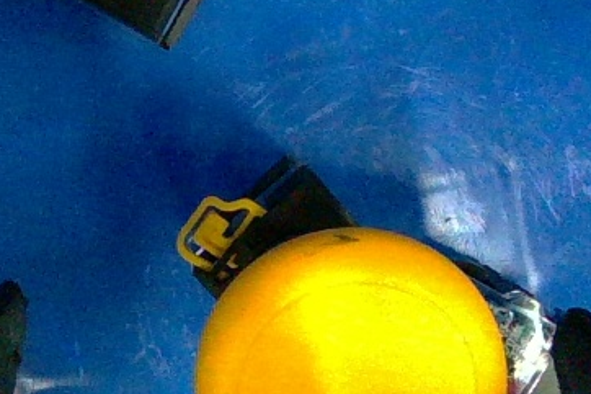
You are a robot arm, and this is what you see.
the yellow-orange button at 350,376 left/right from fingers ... Right 6 millimeters.
